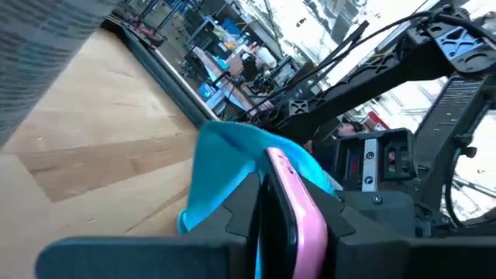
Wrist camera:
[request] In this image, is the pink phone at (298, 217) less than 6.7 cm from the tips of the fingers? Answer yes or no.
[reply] yes
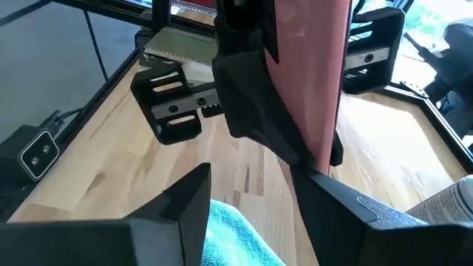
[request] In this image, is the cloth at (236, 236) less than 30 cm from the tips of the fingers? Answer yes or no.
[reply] yes
